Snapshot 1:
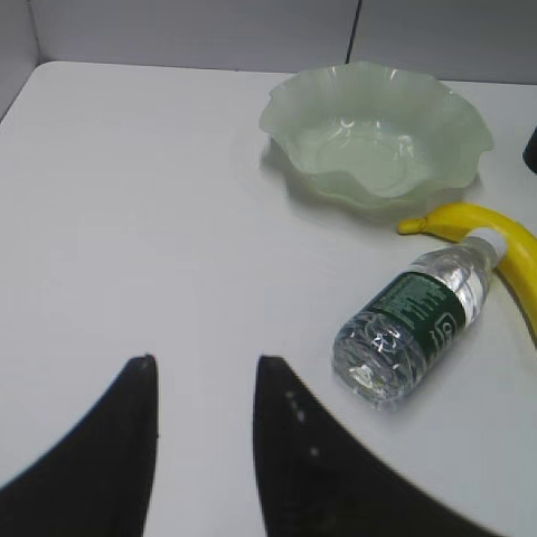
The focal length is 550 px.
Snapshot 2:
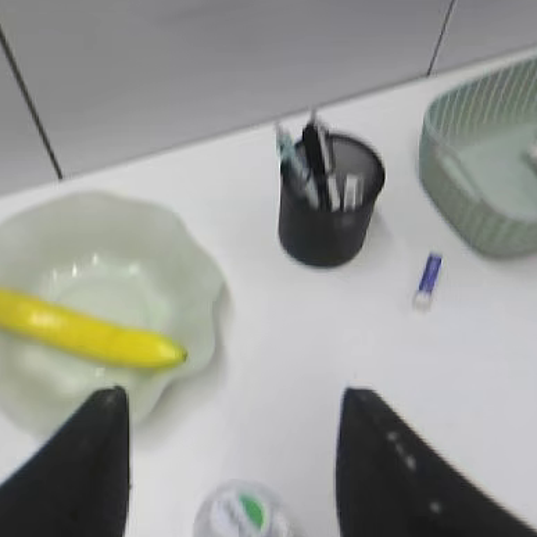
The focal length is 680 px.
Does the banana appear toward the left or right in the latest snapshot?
left
